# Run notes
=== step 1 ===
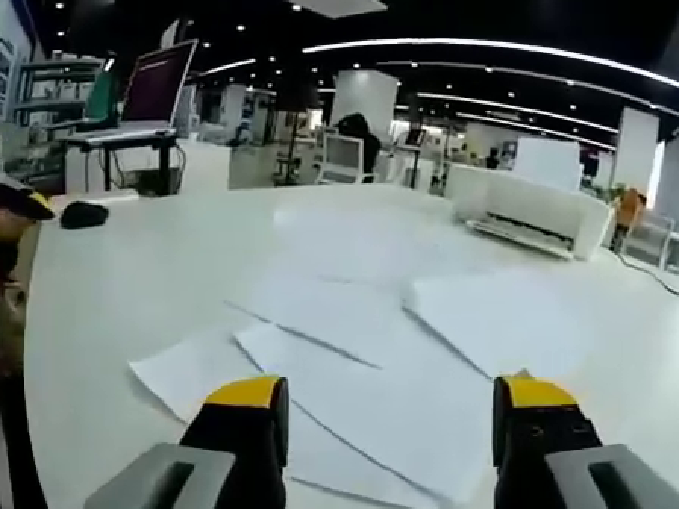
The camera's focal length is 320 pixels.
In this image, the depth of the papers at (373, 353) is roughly 25.8 cm.
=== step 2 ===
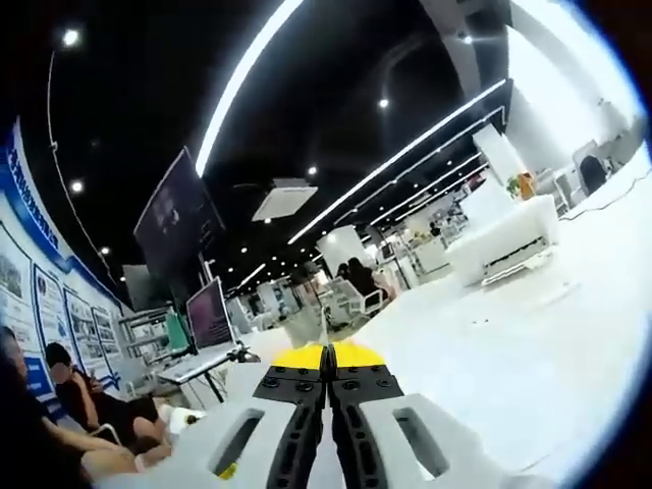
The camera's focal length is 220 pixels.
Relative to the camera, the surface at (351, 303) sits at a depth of 319.2 cm.
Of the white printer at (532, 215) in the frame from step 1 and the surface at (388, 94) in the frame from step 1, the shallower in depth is the white printer at (532, 215) in the frame from step 1.
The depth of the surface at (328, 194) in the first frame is 86.5 cm.
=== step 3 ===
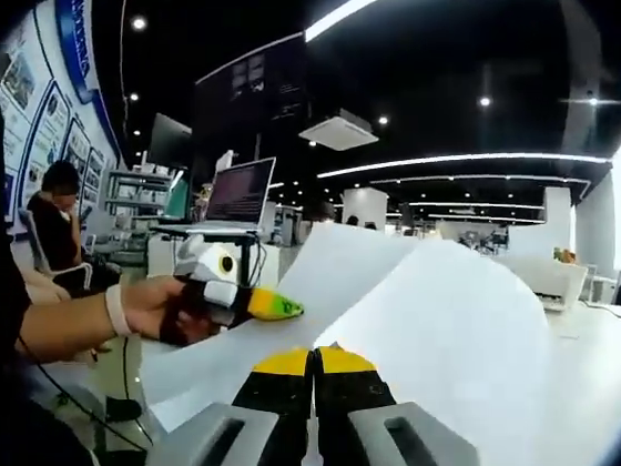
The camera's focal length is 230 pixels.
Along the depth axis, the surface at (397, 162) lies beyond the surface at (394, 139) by 70.2 cm.
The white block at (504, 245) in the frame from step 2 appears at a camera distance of 49.8 cm.
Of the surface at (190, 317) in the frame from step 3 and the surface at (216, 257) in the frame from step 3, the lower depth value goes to the surface at (190, 317) in the frame from step 3.
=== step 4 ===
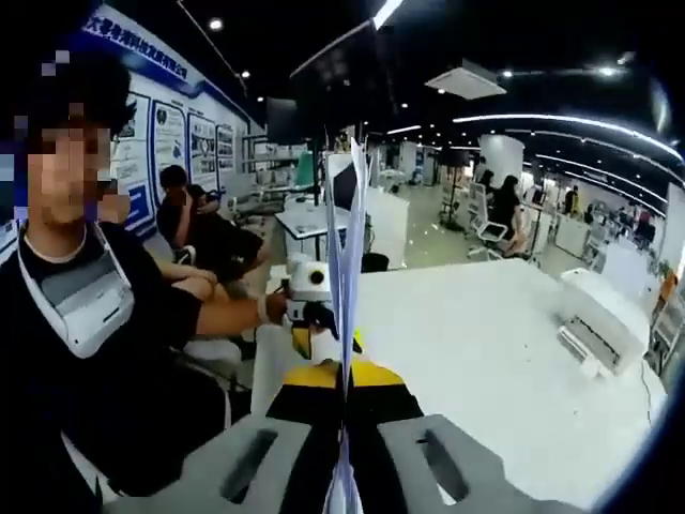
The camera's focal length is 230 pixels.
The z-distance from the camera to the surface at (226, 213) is 313.3 cm.
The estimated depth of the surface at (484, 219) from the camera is 260.3 cm.
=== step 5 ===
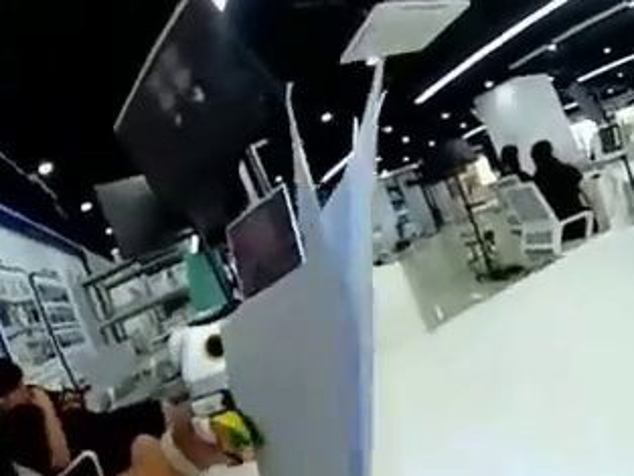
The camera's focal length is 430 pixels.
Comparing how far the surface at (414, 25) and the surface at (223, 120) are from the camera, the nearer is the surface at (223, 120).
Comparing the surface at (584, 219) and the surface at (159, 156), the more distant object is the surface at (584, 219).
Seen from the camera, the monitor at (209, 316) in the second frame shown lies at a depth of 68.1 cm.
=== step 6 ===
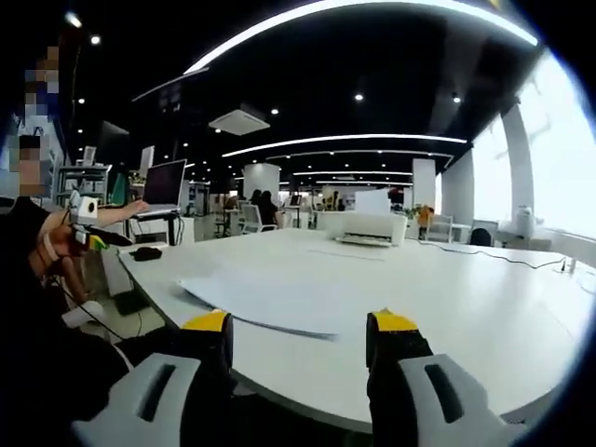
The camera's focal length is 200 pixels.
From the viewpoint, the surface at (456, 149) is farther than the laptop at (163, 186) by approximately 293.3 cm.
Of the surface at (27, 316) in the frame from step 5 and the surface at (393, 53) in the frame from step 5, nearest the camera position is the surface at (27, 316) in the frame from step 5.
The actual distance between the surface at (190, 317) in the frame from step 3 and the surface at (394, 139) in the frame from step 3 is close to 426.0 cm.
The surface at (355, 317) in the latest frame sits 27.9 cm from the camera.
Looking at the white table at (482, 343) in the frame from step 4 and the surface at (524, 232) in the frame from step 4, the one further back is the surface at (524, 232) in the frame from step 4.
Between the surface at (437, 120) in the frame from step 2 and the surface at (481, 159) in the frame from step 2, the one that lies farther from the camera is the surface at (481, 159) in the frame from step 2.
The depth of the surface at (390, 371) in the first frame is 23.7 cm.
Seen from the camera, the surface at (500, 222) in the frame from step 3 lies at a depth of 470.1 cm.
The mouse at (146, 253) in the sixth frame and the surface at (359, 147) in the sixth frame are 543.6 cm apart.
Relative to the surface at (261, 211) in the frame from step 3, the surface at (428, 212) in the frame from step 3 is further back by 482.1 cm.
